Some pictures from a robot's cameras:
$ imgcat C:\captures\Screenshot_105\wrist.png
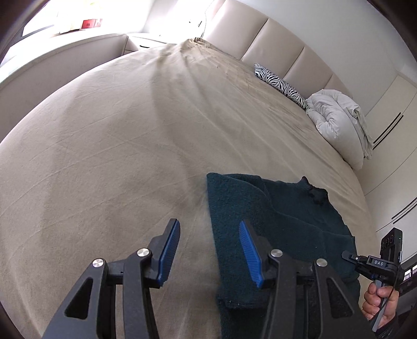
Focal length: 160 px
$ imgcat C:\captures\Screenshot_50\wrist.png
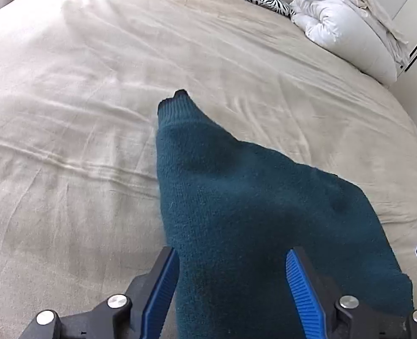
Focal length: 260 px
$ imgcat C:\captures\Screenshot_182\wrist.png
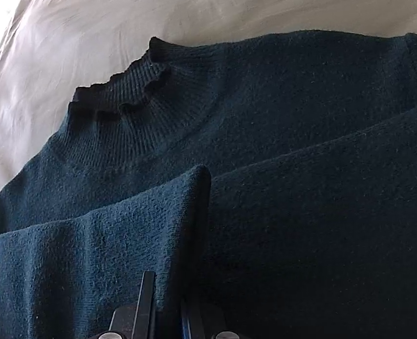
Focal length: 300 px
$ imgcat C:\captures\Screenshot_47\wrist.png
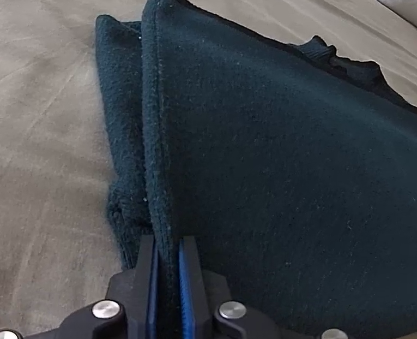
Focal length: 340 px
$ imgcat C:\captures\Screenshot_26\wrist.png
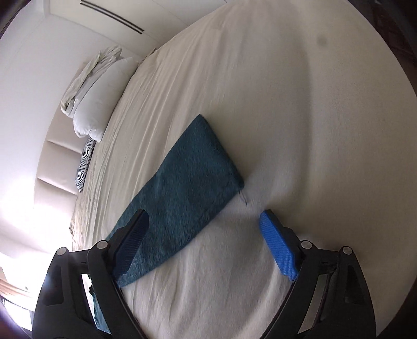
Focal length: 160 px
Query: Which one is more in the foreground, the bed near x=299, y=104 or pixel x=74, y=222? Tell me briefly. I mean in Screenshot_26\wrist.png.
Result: The bed near x=299, y=104 is nearer the lens.
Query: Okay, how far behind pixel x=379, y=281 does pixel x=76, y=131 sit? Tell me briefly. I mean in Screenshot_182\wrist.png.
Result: Close to 13.1 cm.
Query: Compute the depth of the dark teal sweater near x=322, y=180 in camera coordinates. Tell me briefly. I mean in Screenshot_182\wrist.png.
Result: It's about 13.2 cm away.
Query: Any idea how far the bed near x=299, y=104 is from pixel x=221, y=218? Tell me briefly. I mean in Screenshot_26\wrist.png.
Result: Around 10.8 cm.
